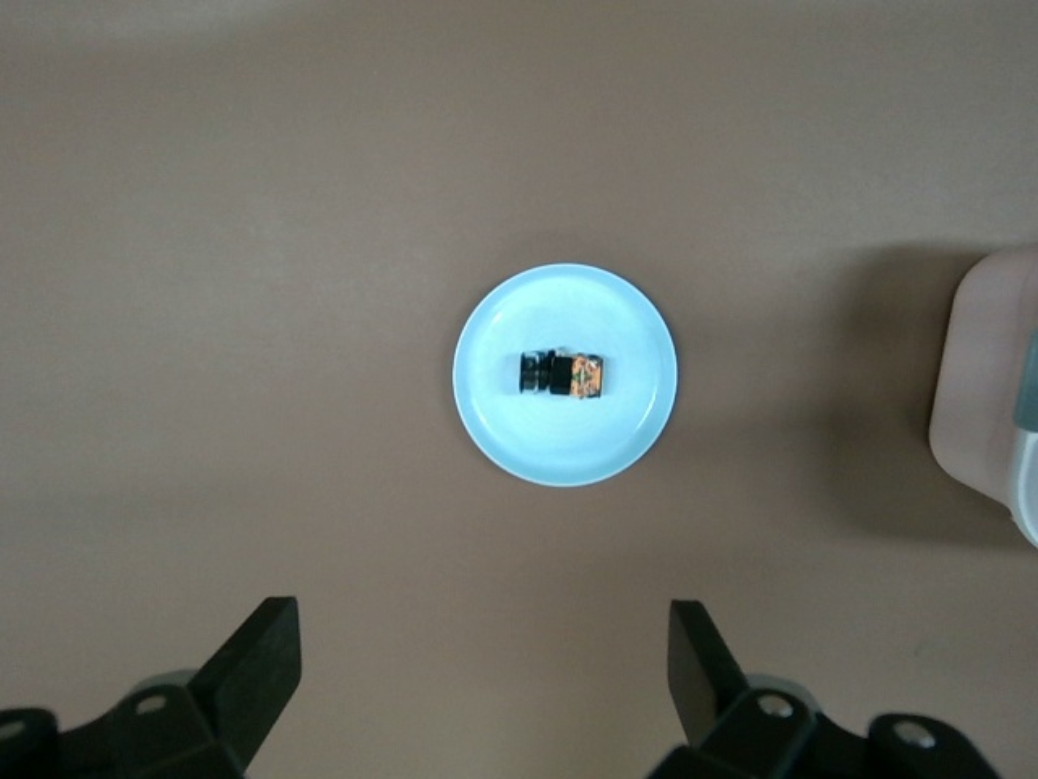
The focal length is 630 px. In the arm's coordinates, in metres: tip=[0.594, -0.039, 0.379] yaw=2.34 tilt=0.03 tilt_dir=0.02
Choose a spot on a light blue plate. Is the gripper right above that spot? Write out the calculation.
Light blue plate: pixel (549, 438)
Going straight down, the gripper lands at: (522, 420)
Gap right in the picture ≈ 0.023 m
Gap up in the picture ≈ -0.017 m
Picture right, in the arm's axes = (cos(yaw), sin(yaw)) = (cos(2.34), sin(2.34)) = (-0.696, 0.718)
Picture up, in the arm's axes = (-sin(yaw), cos(yaw)) = (-0.718, -0.696)
Move = gap right * picture right + gap up * picture up = 0.023 * (-0.696, 0.718) + (-0.017) * (-0.718, -0.696) = (-0.004, 0.028) m
New position = tip + move = (0.594, -0.039) + (-0.004, 0.028) = (0.590, -0.011) m
Length of the move = sqrt((-0.004)^2 + 0.028^2) = 0.028 m
Lined up (within 0.02 m)? 0.028 >= 0.02, so no
